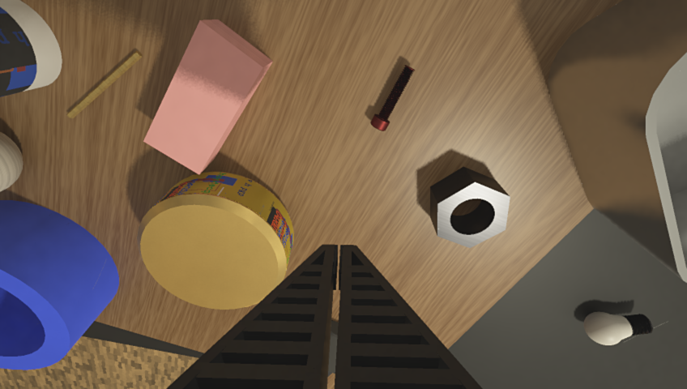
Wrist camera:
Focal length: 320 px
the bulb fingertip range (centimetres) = 24
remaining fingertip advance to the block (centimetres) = 6
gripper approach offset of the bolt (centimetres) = 8
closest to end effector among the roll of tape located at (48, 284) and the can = can
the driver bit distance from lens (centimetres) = 17
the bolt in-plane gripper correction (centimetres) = 2 right, 3 up
